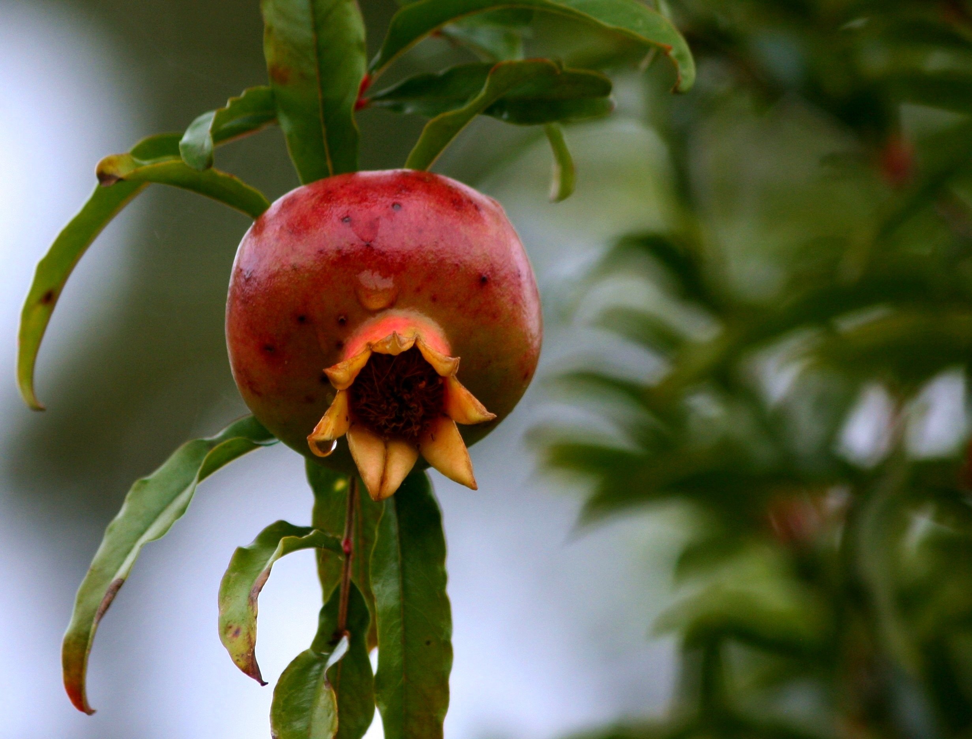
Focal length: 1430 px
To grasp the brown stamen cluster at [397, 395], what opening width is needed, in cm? About 2.0 centimeters.
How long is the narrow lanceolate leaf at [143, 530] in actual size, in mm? About 72 millimeters.
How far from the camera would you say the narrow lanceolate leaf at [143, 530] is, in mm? About 316 millimeters.
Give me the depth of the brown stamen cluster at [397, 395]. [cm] About 30.6 centimeters.
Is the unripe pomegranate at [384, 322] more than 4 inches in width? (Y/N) N.
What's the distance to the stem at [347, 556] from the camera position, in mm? About 316 millimeters.
